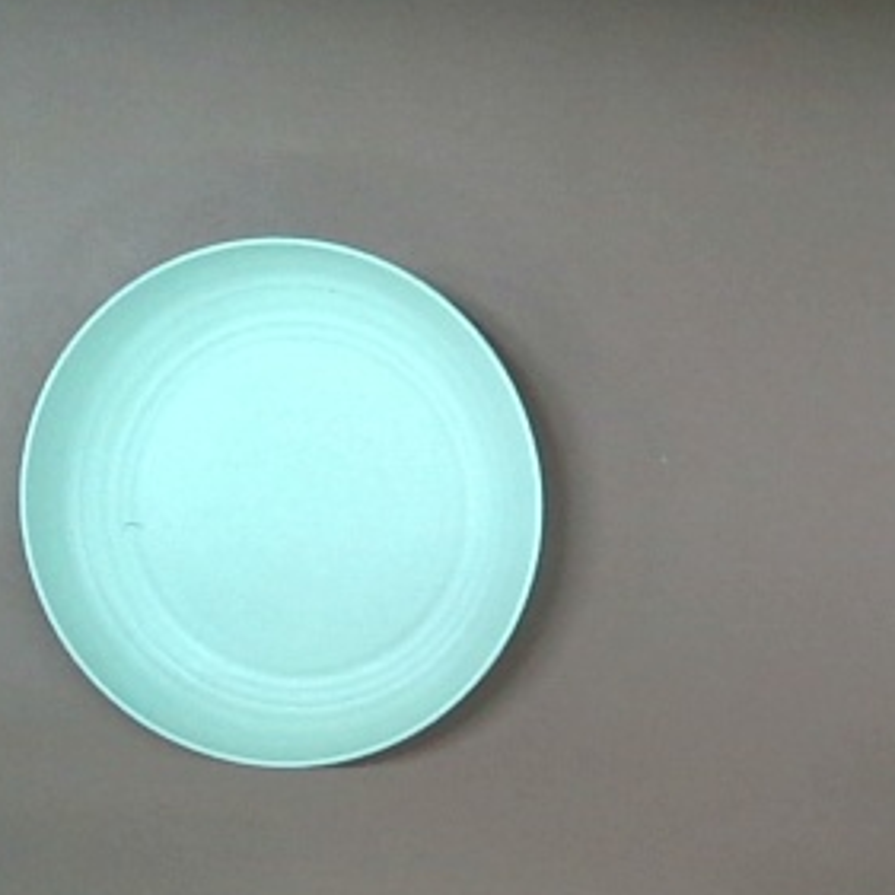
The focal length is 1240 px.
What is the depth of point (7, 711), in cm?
56.2
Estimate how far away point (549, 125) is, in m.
0.536
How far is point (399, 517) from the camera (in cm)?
54.4
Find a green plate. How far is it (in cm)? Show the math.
Pixel: (281, 463)
Opposite edges: (280, 240), (280, 766)
Span in the image = 766 - 240 = 526 px
Physical span ≈ 22.8 cm
Distance from the camera = focal length * physical span / span in the image = 1240 * 22.8 / 526 = 53.7 cm
